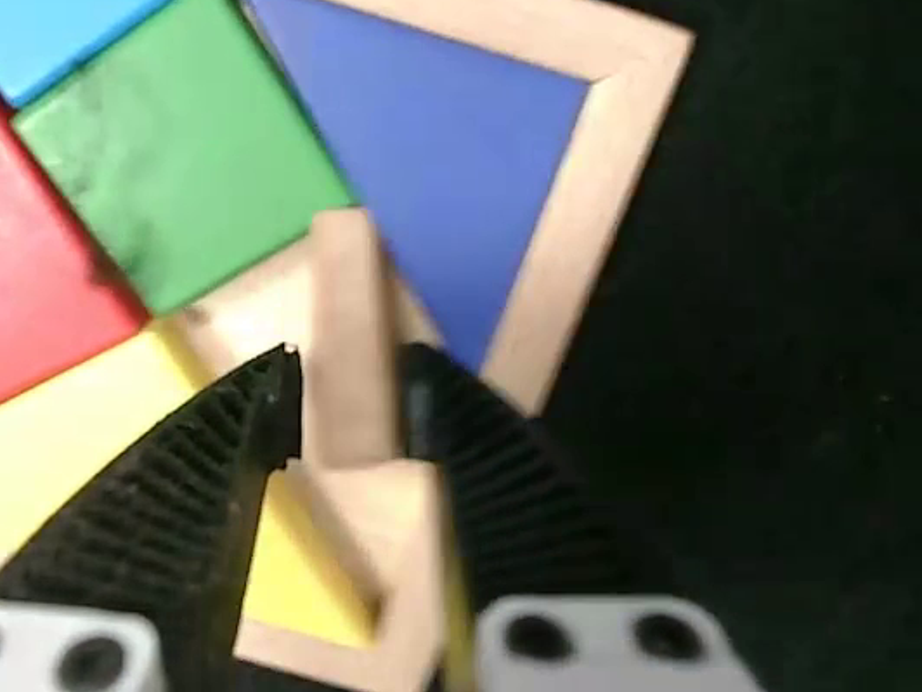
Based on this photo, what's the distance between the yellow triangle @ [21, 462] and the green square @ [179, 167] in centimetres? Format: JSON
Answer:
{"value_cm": 6.1}
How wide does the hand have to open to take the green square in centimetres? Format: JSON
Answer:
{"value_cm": 3.8}
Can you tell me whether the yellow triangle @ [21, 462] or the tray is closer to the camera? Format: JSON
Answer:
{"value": "tray"}
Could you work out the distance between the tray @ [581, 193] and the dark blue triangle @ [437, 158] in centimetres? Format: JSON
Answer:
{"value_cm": 2.2}
